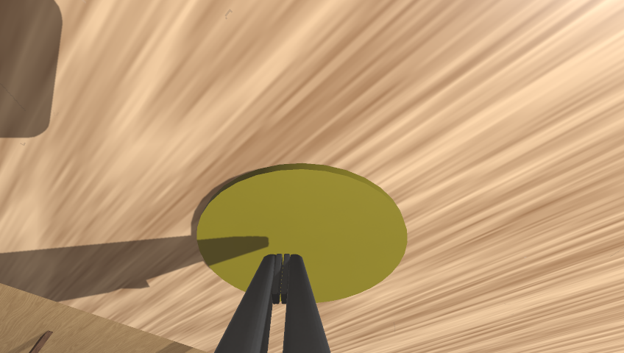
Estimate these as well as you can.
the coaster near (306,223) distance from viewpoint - 11.6 cm
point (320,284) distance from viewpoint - 14.7 cm
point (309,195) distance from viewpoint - 10.6 cm
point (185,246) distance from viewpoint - 13.2 cm
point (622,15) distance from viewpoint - 7.2 cm
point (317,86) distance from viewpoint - 8.3 cm
